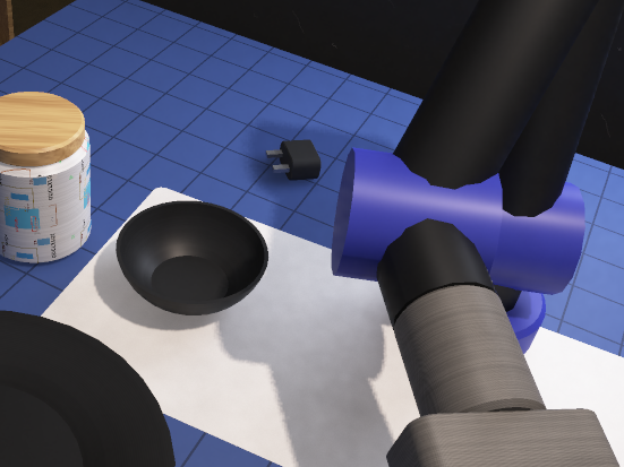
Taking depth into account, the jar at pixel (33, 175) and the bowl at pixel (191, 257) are 14.3 cm apart.
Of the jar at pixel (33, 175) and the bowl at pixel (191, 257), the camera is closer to the jar.
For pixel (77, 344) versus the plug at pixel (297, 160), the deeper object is the plug at pixel (297, 160).
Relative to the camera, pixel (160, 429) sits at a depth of 52.3 cm.
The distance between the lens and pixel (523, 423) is 41.7 cm.
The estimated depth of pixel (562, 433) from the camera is 41.9 cm.
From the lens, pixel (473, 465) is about 39.3 cm away.
